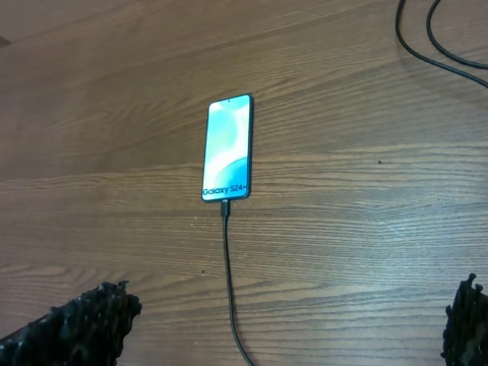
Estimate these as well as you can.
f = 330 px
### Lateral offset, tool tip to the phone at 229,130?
9.5 centimetres left or so.

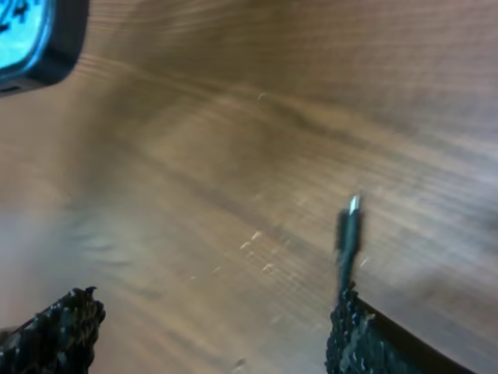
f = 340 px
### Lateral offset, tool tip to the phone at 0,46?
4.2 centimetres left or so.

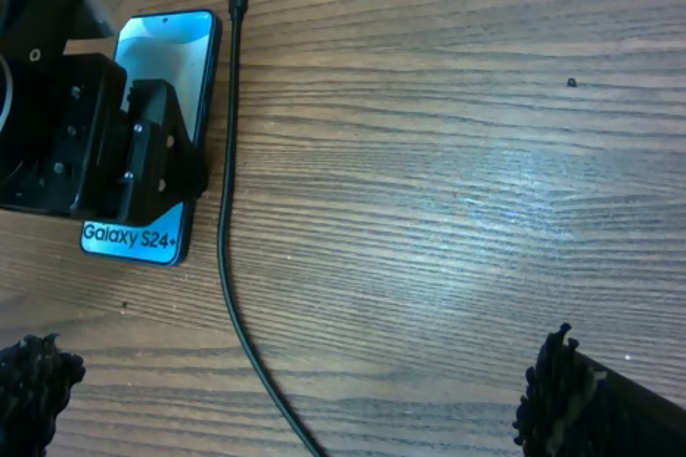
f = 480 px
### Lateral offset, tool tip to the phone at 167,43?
8.6 centimetres left or so.

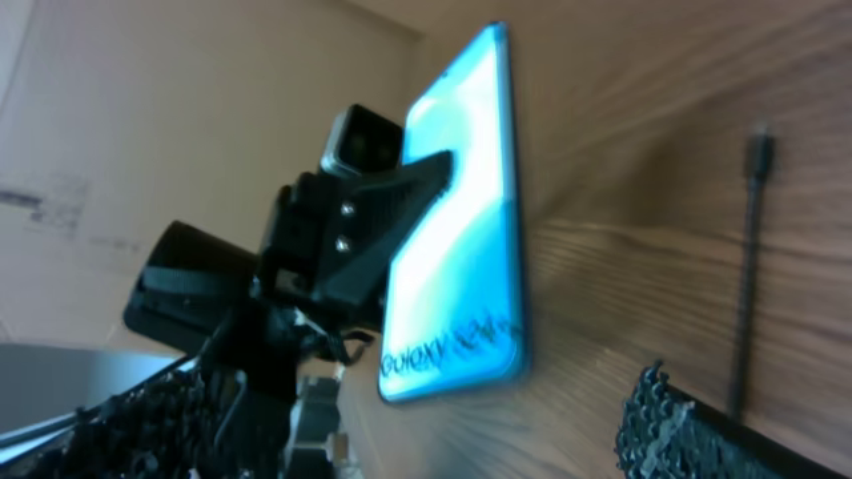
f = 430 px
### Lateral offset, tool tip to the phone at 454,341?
1.0 centimetres right or so.

